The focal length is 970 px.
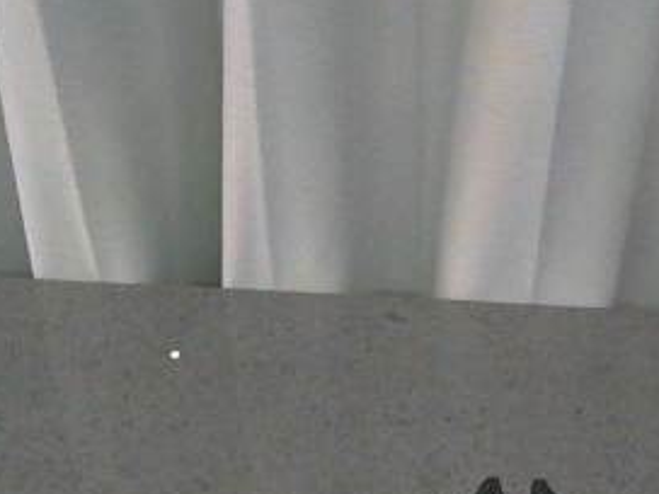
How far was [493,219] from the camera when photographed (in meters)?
0.637

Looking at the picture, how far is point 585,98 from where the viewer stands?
0.587 m

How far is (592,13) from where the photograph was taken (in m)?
0.559

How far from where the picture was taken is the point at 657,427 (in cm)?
53.6

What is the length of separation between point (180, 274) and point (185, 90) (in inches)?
5.73

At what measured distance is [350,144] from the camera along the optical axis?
63.0cm

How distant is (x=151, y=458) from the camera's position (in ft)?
1.724

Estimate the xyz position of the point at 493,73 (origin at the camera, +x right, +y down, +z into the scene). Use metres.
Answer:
(0.099, -0.104, 0.587)

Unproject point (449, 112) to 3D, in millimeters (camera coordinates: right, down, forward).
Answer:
(78, -86, 626)

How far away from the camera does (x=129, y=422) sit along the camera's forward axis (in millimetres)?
556

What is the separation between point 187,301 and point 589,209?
0.282 metres

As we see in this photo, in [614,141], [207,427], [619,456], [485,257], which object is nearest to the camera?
[619,456]

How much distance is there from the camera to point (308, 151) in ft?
2.037

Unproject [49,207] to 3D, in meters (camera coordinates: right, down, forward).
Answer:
(-0.186, -0.026, 0.668)

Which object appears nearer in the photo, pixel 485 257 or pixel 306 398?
pixel 306 398

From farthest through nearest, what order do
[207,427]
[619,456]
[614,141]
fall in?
[614,141]
[207,427]
[619,456]

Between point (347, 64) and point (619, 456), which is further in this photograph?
point (347, 64)

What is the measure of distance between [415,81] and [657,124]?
157 millimetres

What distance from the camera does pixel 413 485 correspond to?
500mm

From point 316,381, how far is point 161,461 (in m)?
0.111

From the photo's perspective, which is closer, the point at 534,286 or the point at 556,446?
the point at 556,446

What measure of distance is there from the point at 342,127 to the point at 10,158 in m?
0.229

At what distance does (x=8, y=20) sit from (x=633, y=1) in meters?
0.362
